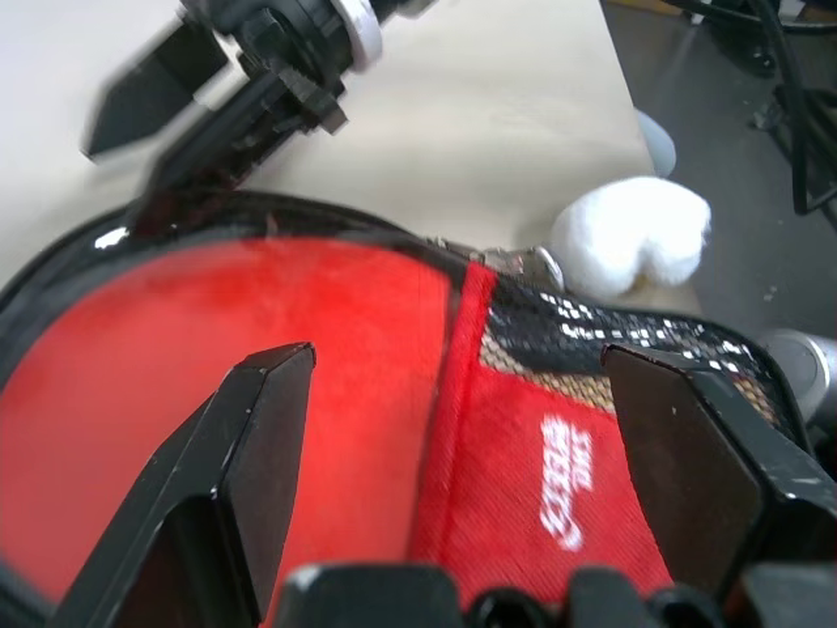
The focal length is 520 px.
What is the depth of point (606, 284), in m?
0.22
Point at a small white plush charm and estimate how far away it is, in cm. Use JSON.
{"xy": [644, 225], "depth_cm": 21.7}
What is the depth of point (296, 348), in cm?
9.6
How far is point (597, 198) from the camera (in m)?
0.23
